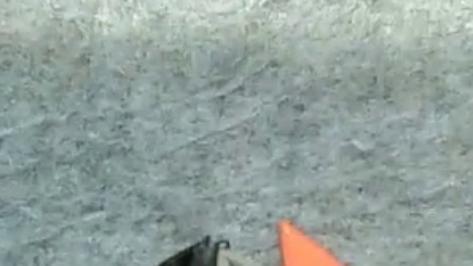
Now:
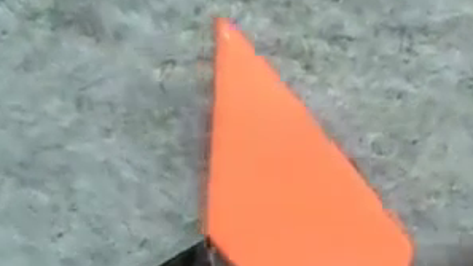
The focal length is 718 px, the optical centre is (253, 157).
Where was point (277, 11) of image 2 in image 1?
[322, 206]
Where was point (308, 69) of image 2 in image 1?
[349, 239]
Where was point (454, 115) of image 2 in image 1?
[460, 253]
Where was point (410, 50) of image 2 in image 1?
[417, 214]
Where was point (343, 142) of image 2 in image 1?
out of view
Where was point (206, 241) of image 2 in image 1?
out of view
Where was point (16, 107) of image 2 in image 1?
out of view
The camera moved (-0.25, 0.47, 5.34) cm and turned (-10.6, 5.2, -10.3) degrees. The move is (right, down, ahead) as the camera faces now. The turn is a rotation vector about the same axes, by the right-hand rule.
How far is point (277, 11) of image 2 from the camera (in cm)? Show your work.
In image 1: (322, 206)
Lens distortion: small
With the camera's turn undone = (322, 206) rotated by (10.6, -5.2, 10.3) degrees = (259, 79)
Shift in y = 79 - 11 = 68 px
Pixels from centre = 79 - 157 = -78 px
Depth = (focal length * move down - pixels from centre * move ahead) / shift = (718 * 0.47 - (-78) * 5.34) / 68 = (337.46 - (-416.52)) / 68 = 753.98 / 68 = 11.1 cm
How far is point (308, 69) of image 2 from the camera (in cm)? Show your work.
In image 1: (349, 239)
Lens distortion: small
With the camera's turn undone = (349, 239) rotated by (10.6, -5.2, 10.3) degrees = (279, 116)
Shift in y = 116 - 69 = 47 px
Pixels from centre = 116 - 157 = -41 px
Depth = (focal length * move down - pixels from centre * move ahead) / shift = (718 * 0.47 - (-41) * 5.34) / 47 = (337.46 - (-218.94)) / 47 = 556.4 / 47 = 11.8 cm
